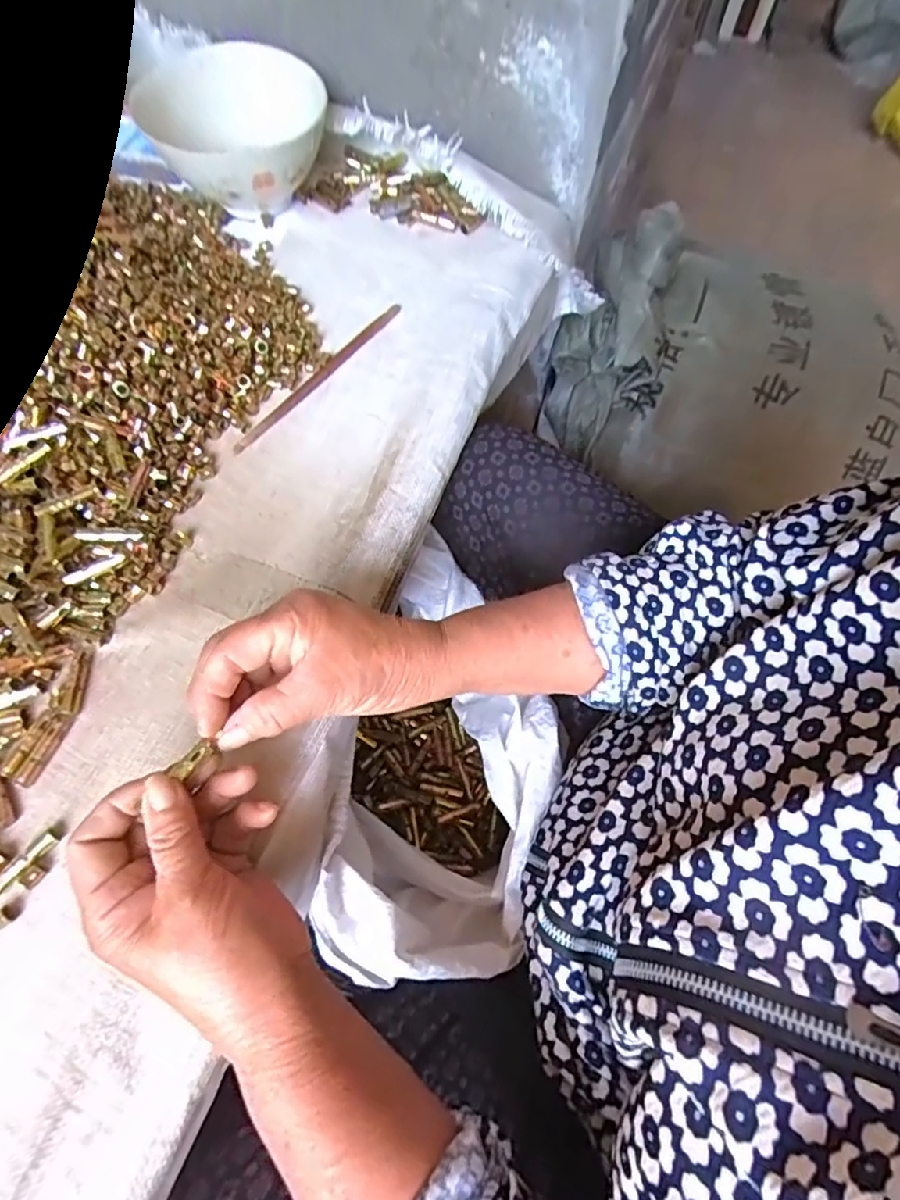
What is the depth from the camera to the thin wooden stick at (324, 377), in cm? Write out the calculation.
Edge pixels: (233, 453), (399, 305)
Real span across the line of sight ≈ 16.8 cm
Apparent span = √((399 - 233)² + (453 - 305)²) = 222 px
Focal length ≈ 570 px
Distance from the camera = focal length · real span / apparent span = 570 · 16.8 / 222 = 43.1 cm
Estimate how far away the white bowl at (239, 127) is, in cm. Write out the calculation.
Edge pixels: (128, 110), (326, 110)
Real span across the line of sight ≈ 16.5 cm
Apparent span = 326 - 128 = 198 px
Distance from the camera = focal length · real span / apparent span = 570 · 16.5 / 198 = 47.5 cm
